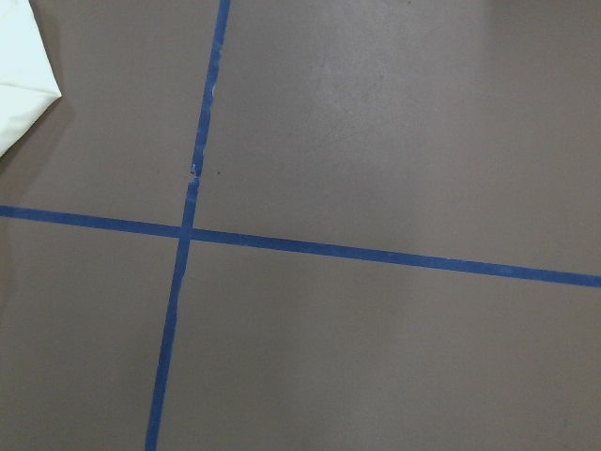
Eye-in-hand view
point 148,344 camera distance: 36.9 cm
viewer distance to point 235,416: 36.1 cm
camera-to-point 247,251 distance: 38.0 cm
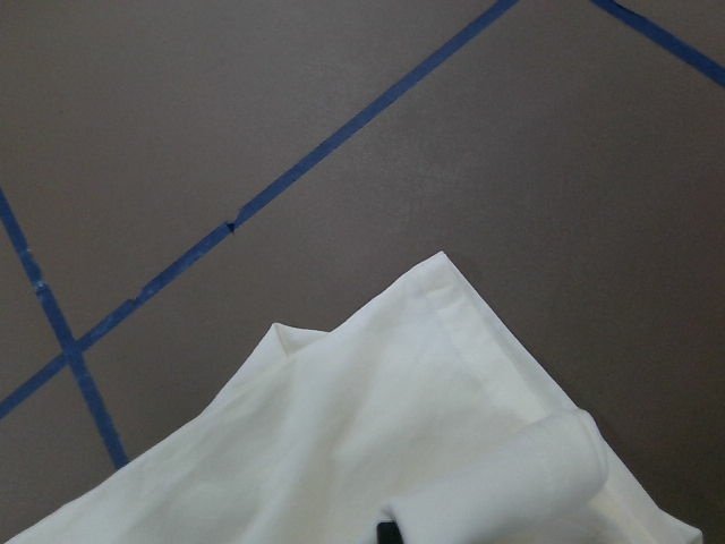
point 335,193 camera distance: 32.0 cm
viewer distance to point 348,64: 35.4 cm
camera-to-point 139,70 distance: 40.3 cm
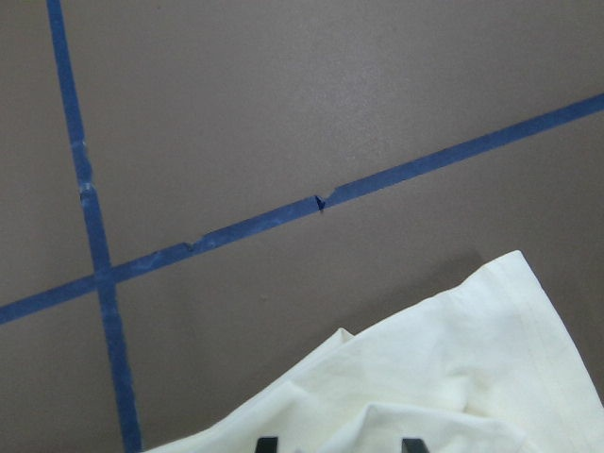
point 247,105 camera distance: 27.5 cm
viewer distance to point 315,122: 26.6 cm
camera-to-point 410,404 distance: 19.1 cm
